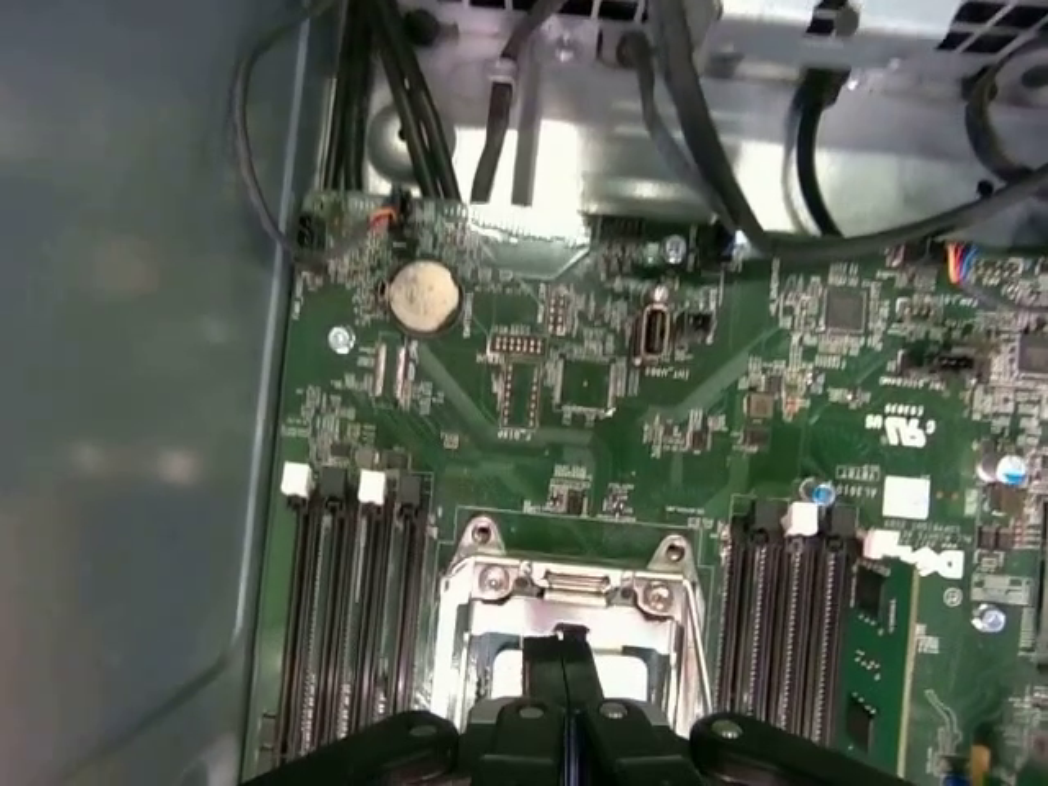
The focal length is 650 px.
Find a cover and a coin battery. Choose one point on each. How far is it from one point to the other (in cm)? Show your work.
Cover: pixel (567, 577), depth ≈ 18.2 cm
Coin battery: pixel (424, 297), depth ≈ 18.5 cm
Difference across the image ≈ 8.8 cm
Depth difference = 18.5 - 18.2 = 0.3 cm
Distance = √(difference across the image² + depth difference²) = √(8.8² + 0.3²) = 8.8 cm
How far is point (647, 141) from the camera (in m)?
0.206
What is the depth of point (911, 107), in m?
0.207
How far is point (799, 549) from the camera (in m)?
0.181
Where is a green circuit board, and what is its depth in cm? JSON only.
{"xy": [655, 408], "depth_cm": 18.9}
